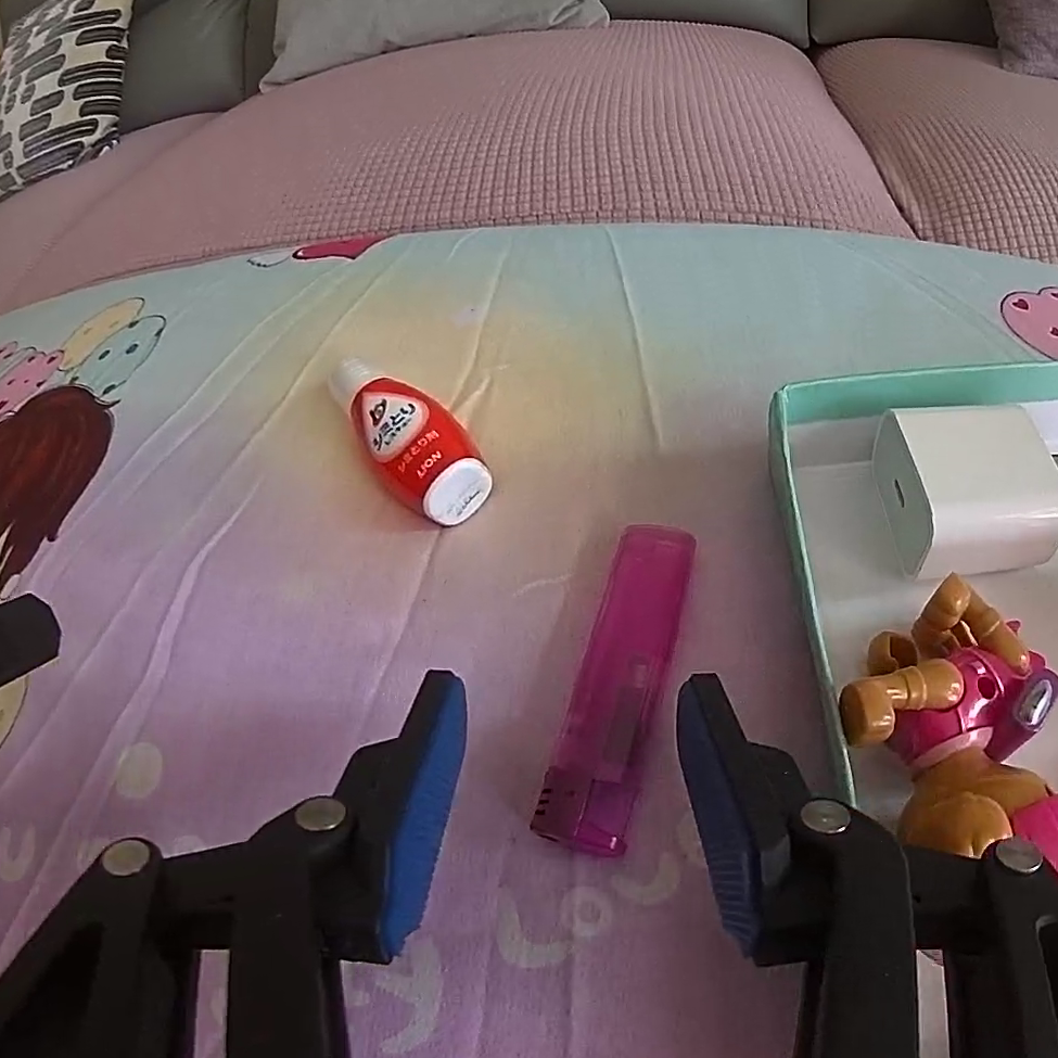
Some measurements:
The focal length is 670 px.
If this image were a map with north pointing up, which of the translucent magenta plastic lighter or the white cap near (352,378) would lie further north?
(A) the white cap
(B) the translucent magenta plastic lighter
A
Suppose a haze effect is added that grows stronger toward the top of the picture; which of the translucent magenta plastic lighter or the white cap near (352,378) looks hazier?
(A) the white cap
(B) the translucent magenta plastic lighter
A
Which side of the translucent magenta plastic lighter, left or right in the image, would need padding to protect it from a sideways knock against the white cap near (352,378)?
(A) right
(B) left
B
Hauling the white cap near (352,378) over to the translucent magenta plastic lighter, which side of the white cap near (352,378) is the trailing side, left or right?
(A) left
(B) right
A
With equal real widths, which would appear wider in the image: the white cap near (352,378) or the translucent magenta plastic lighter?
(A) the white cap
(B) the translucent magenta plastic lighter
B
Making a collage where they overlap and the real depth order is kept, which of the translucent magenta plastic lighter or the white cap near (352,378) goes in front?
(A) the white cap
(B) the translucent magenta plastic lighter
B
